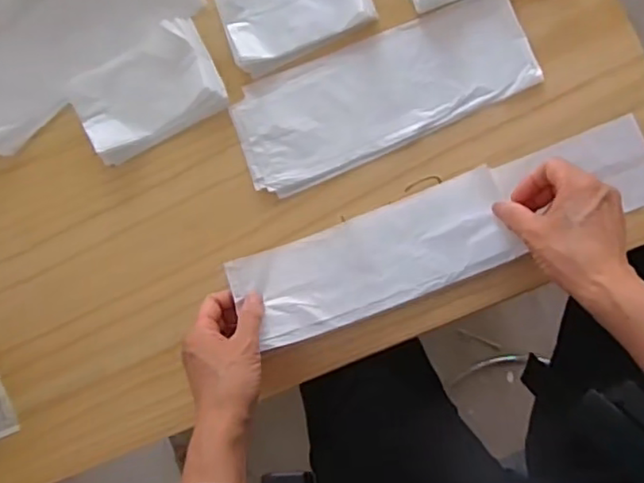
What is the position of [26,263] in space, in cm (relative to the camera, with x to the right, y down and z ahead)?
(-28.2, 2.1, 59.5)

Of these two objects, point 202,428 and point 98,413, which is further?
point 98,413

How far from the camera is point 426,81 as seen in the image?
21.09 inches

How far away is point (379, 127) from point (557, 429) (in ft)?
1.058

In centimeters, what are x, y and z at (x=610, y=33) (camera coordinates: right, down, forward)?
(23.6, -17.0, 50.9)

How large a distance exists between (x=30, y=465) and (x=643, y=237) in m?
0.577

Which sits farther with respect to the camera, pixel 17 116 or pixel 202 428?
pixel 17 116

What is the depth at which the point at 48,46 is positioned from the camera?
0.579 metres

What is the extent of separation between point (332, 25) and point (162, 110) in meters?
0.172

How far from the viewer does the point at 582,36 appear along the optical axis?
0.513 meters

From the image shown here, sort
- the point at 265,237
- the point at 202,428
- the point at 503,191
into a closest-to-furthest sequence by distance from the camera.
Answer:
the point at 202,428
the point at 503,191
the point at 265,237

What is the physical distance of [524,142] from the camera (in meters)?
0.526

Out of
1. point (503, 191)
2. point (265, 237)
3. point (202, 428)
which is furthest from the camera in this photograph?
point (265, 237)

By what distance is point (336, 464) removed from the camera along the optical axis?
55.5 cm

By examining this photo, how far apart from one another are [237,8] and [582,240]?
35.4 centimetres

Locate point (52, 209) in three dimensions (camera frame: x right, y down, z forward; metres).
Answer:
(-0.257, -0.031, 0.592)

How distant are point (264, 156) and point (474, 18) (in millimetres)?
216

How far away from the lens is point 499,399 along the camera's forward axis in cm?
98.1

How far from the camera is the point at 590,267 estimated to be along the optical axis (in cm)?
41.4

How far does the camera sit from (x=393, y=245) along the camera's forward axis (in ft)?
1.724

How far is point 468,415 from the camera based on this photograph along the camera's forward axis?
99.9 centimetres

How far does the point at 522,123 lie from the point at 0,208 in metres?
0.487

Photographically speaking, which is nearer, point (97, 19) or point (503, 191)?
point (503, 191)
